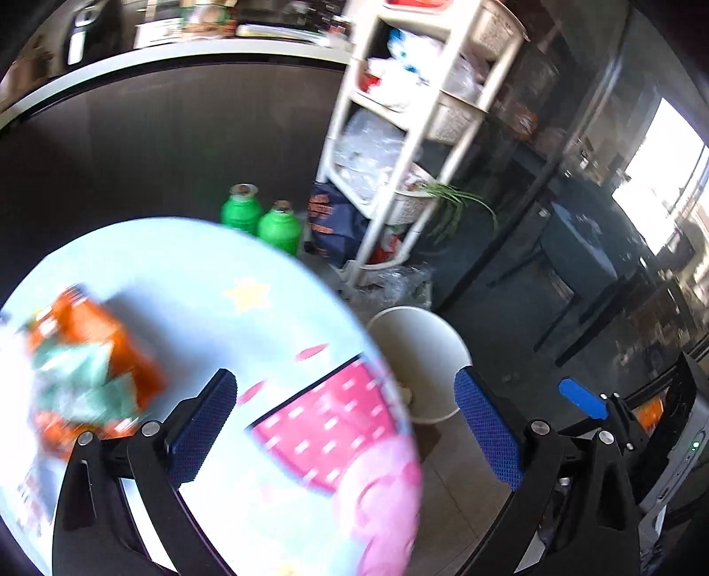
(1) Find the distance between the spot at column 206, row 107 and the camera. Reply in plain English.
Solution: The camera is 24.6 in from the spot at column 206, row 107.
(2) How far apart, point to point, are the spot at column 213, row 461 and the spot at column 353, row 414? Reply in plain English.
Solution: Just about 5.1 in.
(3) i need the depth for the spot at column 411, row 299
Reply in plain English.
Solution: 33.6 in or so.
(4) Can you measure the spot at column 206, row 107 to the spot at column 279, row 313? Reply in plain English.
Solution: Around 32.2 in.
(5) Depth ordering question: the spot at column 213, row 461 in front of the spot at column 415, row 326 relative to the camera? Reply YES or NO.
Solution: YES
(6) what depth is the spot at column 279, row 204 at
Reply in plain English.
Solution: 28.0 in from the camera.
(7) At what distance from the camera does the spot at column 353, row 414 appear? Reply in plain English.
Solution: I'd estimate 8.9 in.
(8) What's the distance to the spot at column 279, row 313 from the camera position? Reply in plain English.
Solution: It's 10.6 in away.
